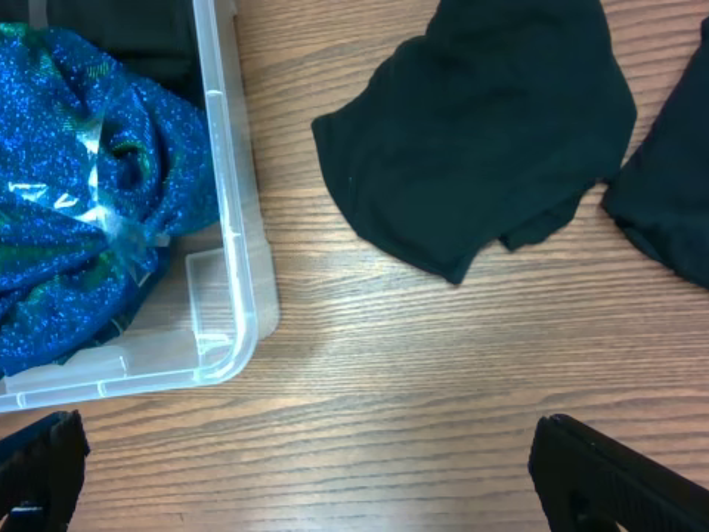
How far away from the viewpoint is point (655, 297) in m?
0.350

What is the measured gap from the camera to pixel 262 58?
397 mm

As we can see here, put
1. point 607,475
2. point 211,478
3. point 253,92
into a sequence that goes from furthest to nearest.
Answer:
1. point 253,92
2. point 211,478
3. point 607,475

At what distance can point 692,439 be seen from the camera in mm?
339

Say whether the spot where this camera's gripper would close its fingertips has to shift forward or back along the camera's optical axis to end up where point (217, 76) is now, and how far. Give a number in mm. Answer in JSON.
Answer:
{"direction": "forward", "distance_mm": 162}

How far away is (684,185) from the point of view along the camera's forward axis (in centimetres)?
33.4

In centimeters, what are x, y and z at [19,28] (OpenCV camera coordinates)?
(-18.6, -13.2, 24.7)

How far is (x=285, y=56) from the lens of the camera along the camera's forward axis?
39.5cm

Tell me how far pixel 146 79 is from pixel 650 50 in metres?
0.357

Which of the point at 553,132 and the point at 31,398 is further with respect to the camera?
the point at 553,132

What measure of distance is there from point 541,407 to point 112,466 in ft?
1.101

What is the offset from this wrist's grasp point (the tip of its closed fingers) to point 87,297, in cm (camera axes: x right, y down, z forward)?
(-14.9, -1.6, 17.5)

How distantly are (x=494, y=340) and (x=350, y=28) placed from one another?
27.1cm

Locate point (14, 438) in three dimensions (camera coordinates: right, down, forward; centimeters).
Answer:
(-5.6, 2.8, 7.3)

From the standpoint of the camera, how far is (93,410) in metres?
0.381

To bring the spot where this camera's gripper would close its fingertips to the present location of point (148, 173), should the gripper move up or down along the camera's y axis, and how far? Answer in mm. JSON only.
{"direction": "up", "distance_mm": 89}

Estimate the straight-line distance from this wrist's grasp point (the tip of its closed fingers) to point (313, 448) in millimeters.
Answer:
287

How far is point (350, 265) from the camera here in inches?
14.66

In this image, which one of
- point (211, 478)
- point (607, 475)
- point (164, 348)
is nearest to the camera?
point (607, 475)

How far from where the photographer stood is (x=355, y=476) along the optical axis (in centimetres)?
35.6

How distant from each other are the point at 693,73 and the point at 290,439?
39.0 cm

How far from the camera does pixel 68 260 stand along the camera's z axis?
0.262 metres

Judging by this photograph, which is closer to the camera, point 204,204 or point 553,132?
point 204,204

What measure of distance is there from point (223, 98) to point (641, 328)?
1.030 ft

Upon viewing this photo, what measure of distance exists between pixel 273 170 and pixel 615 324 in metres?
0.275

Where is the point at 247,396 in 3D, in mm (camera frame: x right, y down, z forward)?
(-84, 102, 370)
